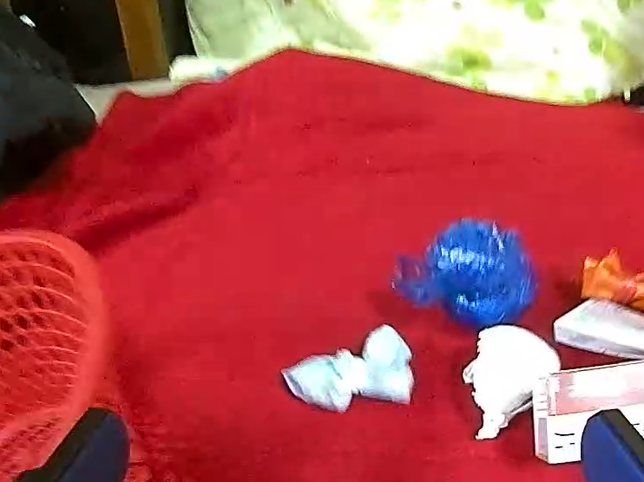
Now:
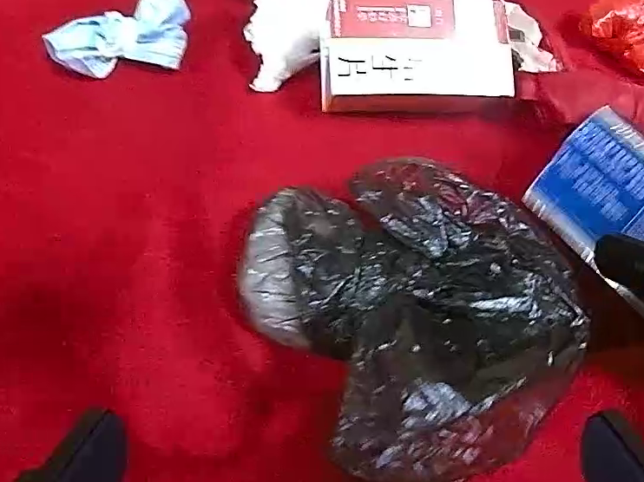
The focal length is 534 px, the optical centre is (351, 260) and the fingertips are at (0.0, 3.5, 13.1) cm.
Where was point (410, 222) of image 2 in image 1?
out of view
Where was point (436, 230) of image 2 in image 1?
out of view
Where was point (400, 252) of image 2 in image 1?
out of view
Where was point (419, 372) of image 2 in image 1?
out of view
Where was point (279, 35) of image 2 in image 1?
[498, 394]
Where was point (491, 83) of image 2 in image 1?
out of view
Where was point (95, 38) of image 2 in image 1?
[332, 376]
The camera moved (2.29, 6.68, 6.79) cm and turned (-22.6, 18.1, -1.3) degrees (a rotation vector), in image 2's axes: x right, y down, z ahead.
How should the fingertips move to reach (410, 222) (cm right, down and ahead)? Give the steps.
Match in image 1: out of view, so can't triangulate
Depth by eye ~ 17.3 cm
Right of the camera = (x - centre x) * depth / focal length = (410 - 351) * 17.3 / 534 = 1.9 cm
Down from the camera = (y - centre y) * depth / focal length = (222 - 260) * 17.3 / 534 = -1.2 cm
From the fingertips = (right, down, depth) - fingertips = (1.9, -1.2, 17.3) - (0.0, 3.5, 13.1) = (1.9, -4.7, 4.2) cm
Between the fingers? no
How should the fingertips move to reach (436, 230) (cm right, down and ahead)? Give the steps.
Match in image 1: out of view, so can't triangulate
Depth by eye ~ 17.0 cm
Right of the camera = (x - centre x) * depth / focal length = (436 - 351) * 17.0 / 534 = 2.7 cm
Down from the camera = (y - centre y) * depth / focal length = (230 - 260) * 17.0 / 534 = -1.0 cm
From the fingertips = (right, down, depth) - fingertips = (2.7, -1.0, 17.0) - (0.0, 3.5, 13.1) = (2.7, -4.5, 3.9) cm
Between the fingers? no
